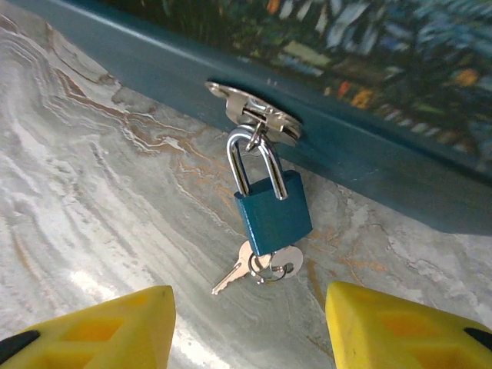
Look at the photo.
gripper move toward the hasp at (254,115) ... right by 1 mm, up by 55 mm, forward by 8 mm
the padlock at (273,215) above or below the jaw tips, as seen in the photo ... above
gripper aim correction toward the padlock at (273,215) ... right by 8 mm, up by 16 mm
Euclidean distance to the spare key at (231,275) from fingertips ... 32 mm
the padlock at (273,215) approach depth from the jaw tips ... 23 mm
